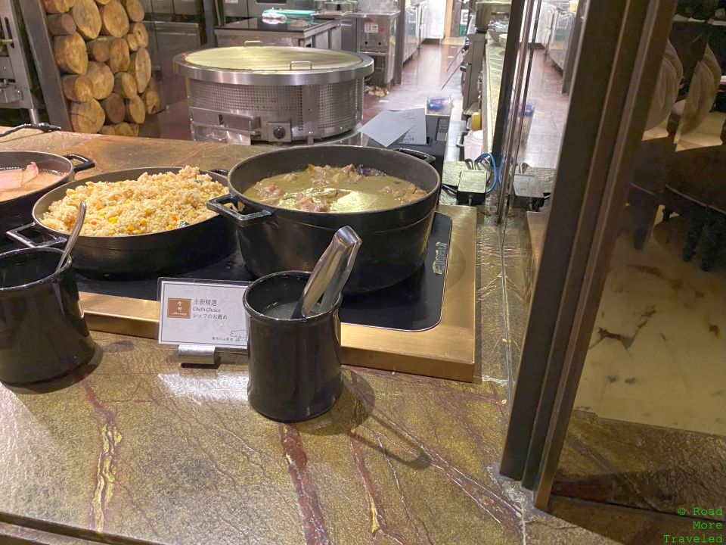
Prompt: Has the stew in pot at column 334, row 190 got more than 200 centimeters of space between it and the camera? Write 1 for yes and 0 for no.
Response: 0

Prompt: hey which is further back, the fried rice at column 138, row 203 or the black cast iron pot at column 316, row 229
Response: fried rice

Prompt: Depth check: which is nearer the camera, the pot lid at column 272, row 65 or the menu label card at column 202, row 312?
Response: menu label card

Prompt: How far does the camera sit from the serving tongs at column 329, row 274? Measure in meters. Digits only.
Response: 0.760

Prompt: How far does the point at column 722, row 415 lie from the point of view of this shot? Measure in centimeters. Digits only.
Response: 68.9

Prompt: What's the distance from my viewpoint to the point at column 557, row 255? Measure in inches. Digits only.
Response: 25.7

